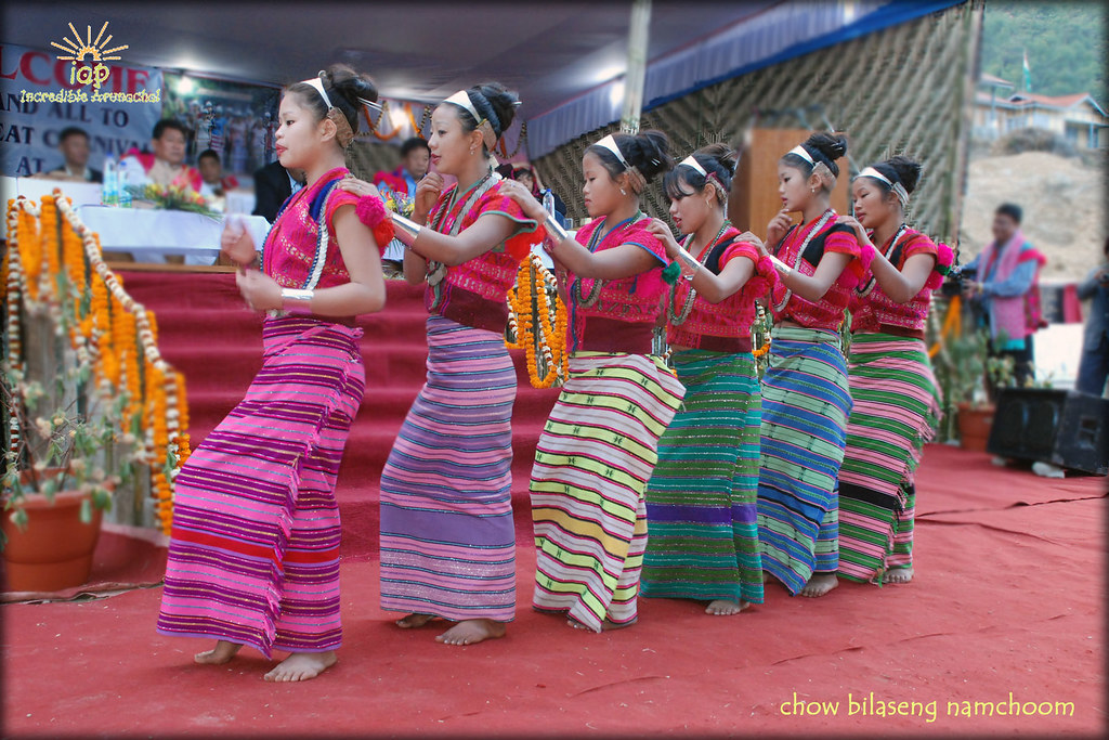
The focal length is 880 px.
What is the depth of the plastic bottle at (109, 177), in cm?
467.2
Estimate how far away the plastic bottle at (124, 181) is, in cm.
463.7
